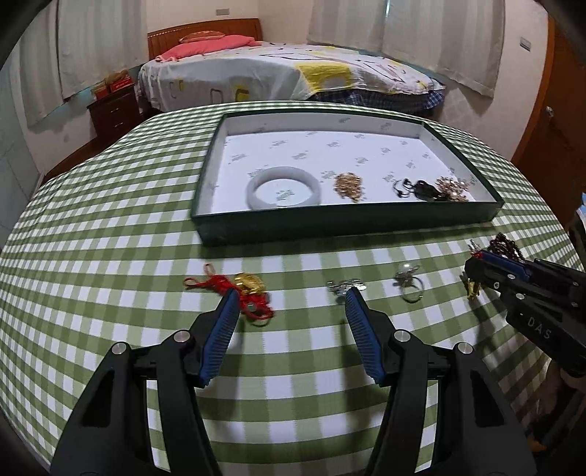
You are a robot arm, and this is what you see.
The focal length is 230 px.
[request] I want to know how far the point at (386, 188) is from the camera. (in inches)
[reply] 8.9 in.
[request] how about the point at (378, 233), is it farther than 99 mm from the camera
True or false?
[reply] True.
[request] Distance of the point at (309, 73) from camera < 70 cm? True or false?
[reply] True.
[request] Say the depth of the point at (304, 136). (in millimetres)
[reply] I'd estimate 295 mm.
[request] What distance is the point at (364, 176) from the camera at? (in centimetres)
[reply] 23.8 cm, roughly.
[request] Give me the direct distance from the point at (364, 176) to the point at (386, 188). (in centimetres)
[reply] Looks like 2.8 cm.
